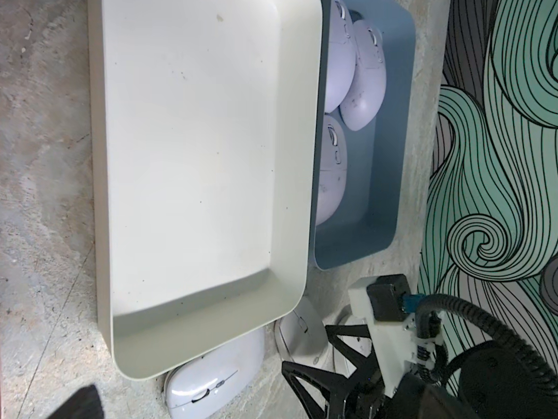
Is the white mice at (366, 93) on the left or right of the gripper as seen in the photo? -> right
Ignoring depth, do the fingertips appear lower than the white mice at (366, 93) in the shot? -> yes
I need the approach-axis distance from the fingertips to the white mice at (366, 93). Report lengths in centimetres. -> 32.5 centimetres
